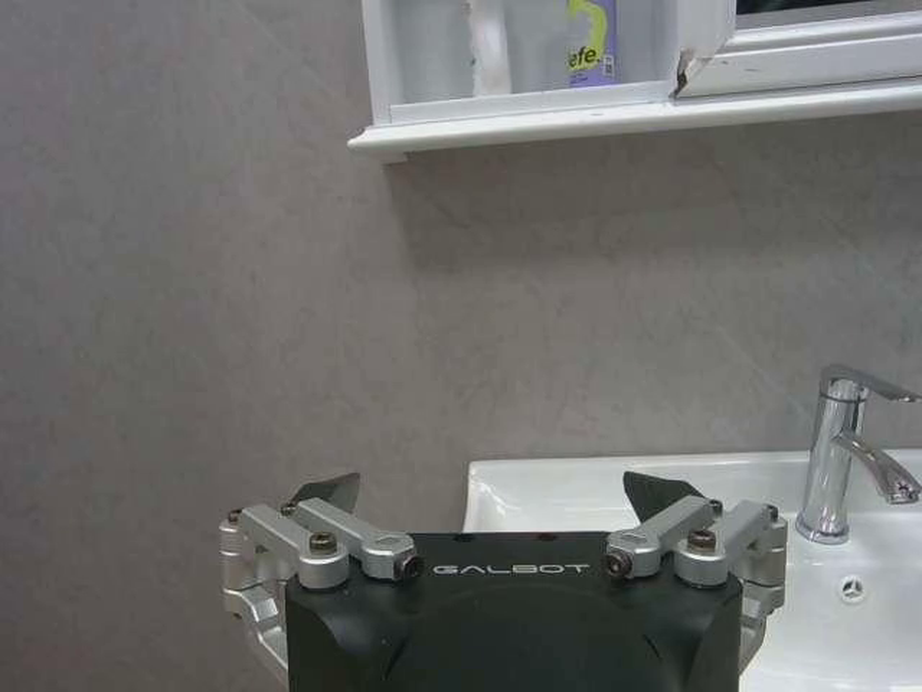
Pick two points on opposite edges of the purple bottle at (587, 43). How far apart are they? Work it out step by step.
Actual size ≈ 4.2 cm
Edges: (569, 43), (615, 43)
Size in pixels = 615 - 569 = 46 px
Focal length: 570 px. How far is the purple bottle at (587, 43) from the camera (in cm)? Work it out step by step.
Distance = focal length * actual size / size in pixels = 570 * 4.2 / 46 = 52.0 cm
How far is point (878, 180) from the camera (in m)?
0.600
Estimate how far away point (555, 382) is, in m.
0.690
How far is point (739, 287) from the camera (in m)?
0.641
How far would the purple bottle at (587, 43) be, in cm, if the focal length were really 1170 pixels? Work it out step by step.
Distance = focal length * actual size / size in pixels = 1170 * 4.2 / 46 = 106.8 cm
